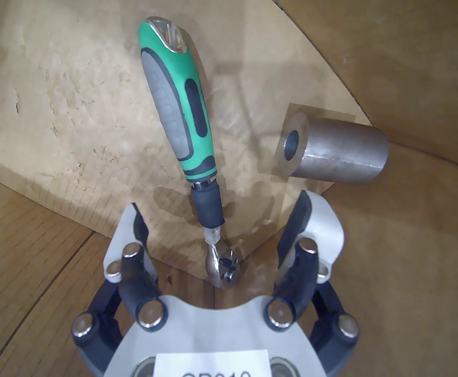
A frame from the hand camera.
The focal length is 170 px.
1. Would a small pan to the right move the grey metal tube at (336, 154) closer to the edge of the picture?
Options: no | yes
no
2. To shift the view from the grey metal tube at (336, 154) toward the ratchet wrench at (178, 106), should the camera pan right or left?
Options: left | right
left
